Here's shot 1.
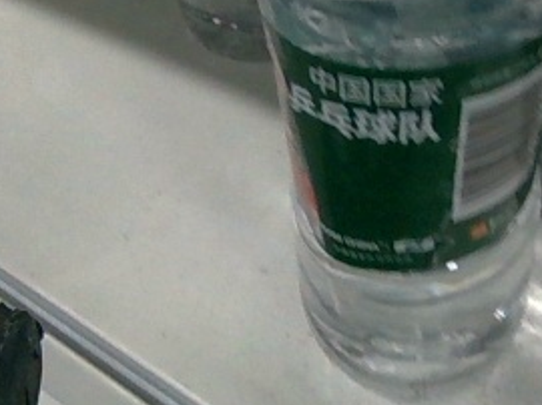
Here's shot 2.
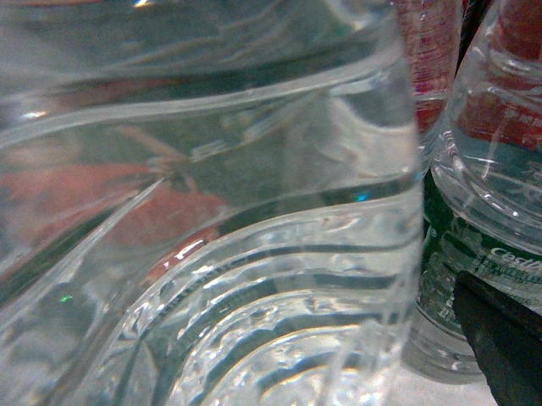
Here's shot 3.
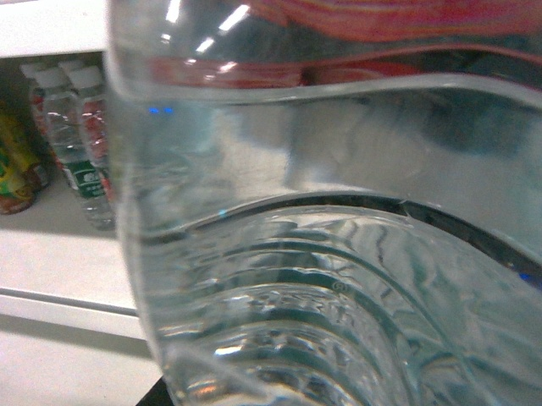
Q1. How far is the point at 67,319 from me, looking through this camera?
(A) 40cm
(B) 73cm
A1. A

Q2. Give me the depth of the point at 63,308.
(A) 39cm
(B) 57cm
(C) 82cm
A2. A

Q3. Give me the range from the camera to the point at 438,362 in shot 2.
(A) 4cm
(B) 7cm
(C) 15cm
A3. C

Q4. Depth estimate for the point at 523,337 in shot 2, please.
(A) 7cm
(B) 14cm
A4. A

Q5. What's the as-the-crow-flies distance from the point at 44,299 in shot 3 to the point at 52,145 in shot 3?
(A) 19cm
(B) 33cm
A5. A

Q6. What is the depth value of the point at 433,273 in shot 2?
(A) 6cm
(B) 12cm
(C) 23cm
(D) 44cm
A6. B

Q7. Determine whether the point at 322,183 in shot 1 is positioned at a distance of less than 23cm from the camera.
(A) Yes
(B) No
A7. A

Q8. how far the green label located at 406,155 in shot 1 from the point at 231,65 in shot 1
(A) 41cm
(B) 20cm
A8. B

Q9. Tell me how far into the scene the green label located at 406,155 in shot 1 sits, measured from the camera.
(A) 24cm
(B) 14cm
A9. B

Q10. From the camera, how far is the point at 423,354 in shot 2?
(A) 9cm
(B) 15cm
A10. B

